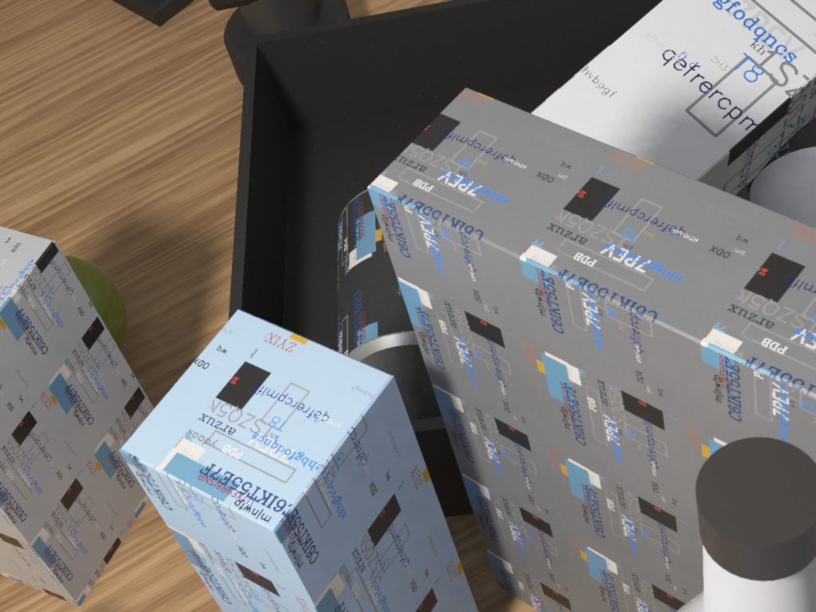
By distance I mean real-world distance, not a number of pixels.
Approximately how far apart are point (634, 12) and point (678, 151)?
21.1 cm

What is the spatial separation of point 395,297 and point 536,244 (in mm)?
265

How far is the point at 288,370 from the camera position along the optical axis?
0.51 meters

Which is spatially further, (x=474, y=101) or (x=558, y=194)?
(x=474, y=101)

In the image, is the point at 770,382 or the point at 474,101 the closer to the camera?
the point at 770,382

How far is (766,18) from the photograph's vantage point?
675 mm

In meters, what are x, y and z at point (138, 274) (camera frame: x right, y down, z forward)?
(-0.160, -0.019, 0.858)

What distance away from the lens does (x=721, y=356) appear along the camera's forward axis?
404 mm

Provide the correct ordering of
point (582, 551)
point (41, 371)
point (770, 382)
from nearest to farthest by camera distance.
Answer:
point (770, 382), point (582, 551), point (41, 371)

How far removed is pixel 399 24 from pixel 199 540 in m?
0.41

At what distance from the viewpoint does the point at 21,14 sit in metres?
1.05

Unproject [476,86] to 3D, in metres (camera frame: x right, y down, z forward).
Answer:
(0.042, -0.134, 0.883)

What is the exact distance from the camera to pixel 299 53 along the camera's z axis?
860 millimetres

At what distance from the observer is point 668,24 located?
681 millimetres

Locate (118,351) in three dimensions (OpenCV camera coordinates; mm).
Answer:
(-140, 22, 698)

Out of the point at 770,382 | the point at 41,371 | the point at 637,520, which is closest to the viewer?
the point at 770,382

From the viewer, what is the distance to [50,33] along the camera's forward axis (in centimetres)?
102.9

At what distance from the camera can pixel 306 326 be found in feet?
2.63

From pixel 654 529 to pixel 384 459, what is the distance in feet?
0.33

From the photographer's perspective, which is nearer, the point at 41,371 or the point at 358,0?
the point at 41,371

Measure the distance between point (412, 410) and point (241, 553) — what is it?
228mm

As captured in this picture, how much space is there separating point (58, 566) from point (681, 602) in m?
0.31

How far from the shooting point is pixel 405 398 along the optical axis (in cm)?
72.1
